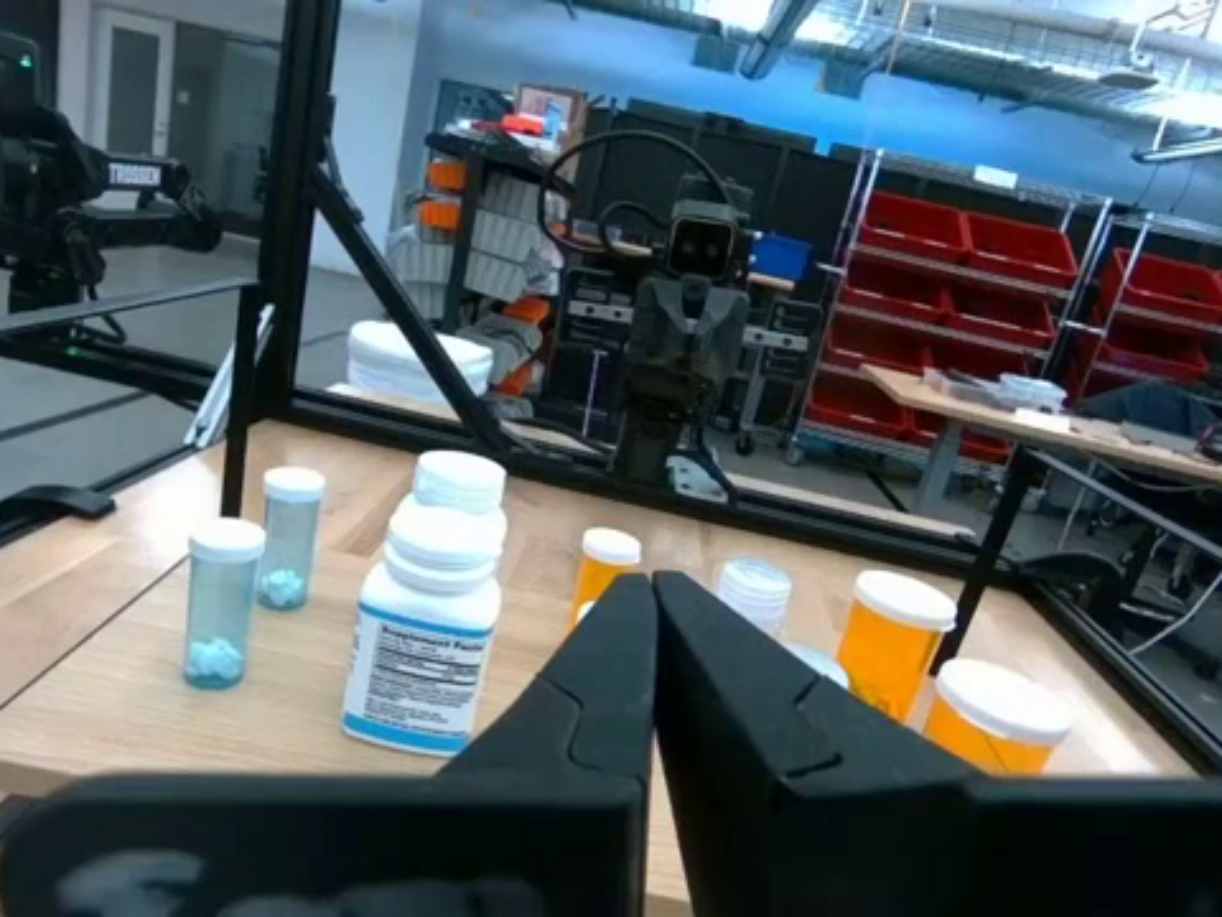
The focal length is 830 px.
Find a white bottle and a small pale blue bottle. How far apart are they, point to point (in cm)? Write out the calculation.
White bottle: pixel (428, 594), depth ≈ 28.1 cm
Small pale blue bottle: pixel (294, 485), depth ≈ 36.2 cm
Gap across the image ≈ 8.1 cm
Depth gap = 36.2 - 28.1 = 8.1 cm
Distance = √(gap across the image² + depth gap²) = √(8.1² + 8.1²) = 11.5 cm
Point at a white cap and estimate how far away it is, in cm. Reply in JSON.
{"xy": [1006, 704], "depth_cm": 29.3}
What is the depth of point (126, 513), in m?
0.54
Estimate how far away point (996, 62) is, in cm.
439.0
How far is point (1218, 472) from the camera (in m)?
2.51
